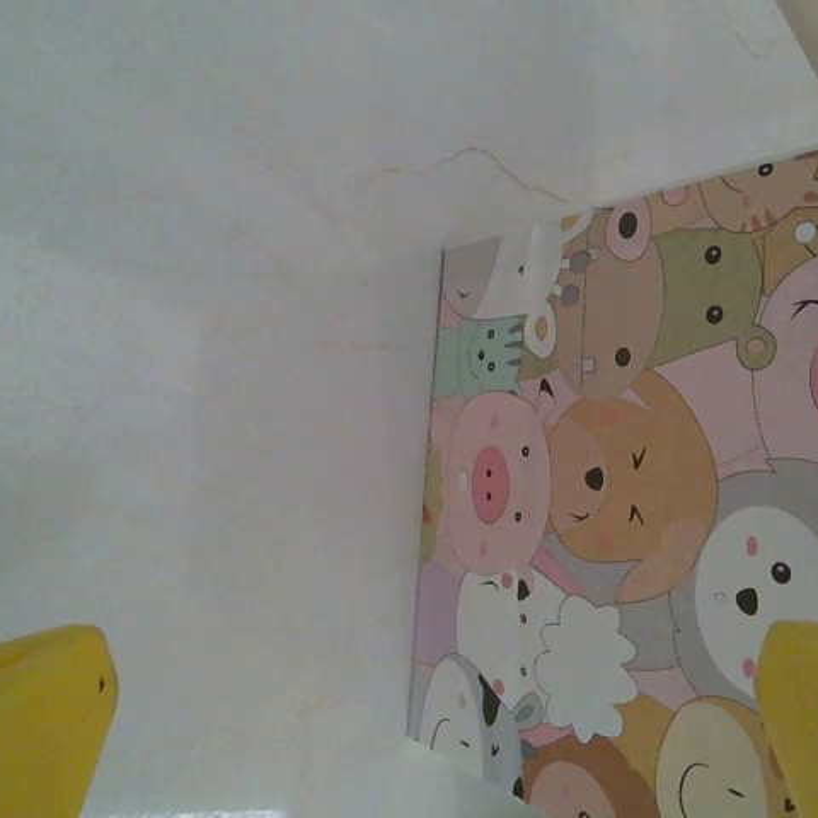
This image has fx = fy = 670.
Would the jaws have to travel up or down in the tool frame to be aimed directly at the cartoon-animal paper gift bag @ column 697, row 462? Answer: down
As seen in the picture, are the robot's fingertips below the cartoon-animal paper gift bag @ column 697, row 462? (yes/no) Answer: yes
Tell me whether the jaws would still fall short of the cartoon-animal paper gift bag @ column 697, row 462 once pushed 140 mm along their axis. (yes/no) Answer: no
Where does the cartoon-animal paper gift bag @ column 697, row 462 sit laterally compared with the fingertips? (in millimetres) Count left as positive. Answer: -76
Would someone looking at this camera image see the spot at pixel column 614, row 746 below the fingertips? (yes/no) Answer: yes
